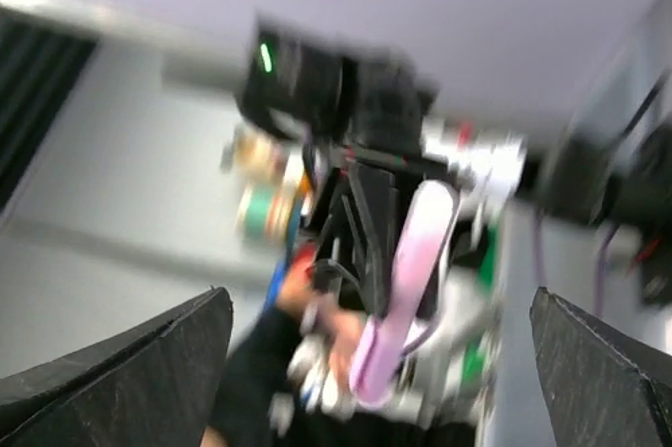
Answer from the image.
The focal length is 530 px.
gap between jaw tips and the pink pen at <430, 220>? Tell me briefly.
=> The distance from the fingertips to the pink pen at <430, 220> is 3.3 inches.
